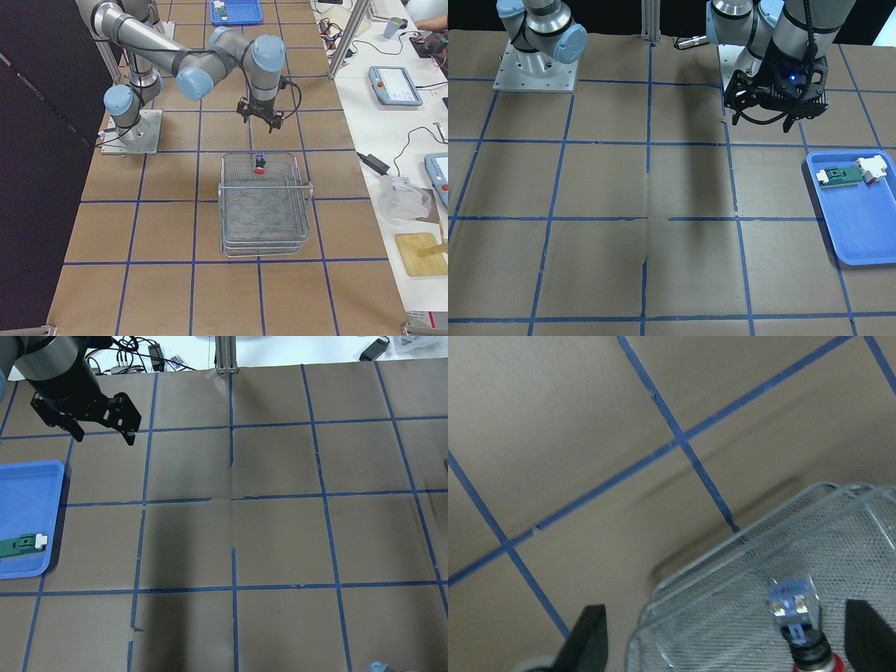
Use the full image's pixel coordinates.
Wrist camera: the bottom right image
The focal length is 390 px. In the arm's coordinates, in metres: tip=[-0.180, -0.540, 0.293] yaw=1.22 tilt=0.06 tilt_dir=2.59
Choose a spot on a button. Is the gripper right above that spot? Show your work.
Button: pixel (799, 626)
Going straight down, the gripper lands at: (702, 510)
Error right in the picture ≈ 0.078 m
Error up in the picture ≈ -0.083 m
Picture right, in the arm's axes = (cos(yaw), sin(yaw)) = (cos(1.22), sin(1.22)) = (0.344, 0.939)
Picture up, in the arm's axes = (-sin(yaw), cos(yaw)) = (-0.939, 0.344)
Move = error right × picture right + error up × picture up = 0.078 × (0.344, 0.939) + (-0.083) × (-0.939, 0.344) = (0.105, 0.045) m
Target = tip + move = (-0.180, -0.540) + (0.105, 0.045) = (-0.075, -0.495) m
Distance to move = √(0.105² + 0.045²) = 0.114 m
Lined up (within 0.02 m)? 0.114 ≥ 0.02, so no
